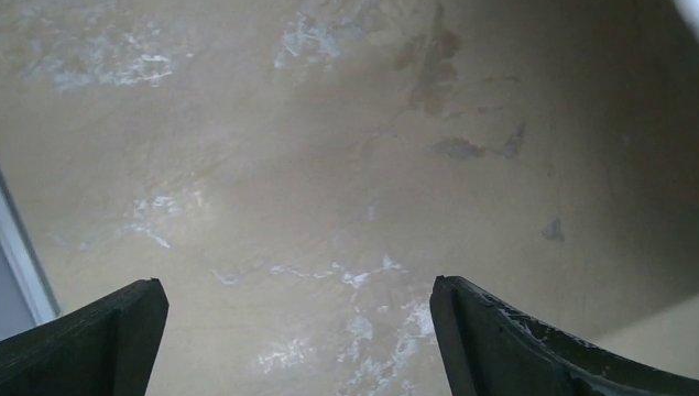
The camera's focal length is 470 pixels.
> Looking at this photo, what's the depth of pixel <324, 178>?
12.5 inches
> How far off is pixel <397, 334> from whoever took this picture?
13.1 inches
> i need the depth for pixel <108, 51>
11.4 inches
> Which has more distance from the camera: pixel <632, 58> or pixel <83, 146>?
pixel <632, 58>
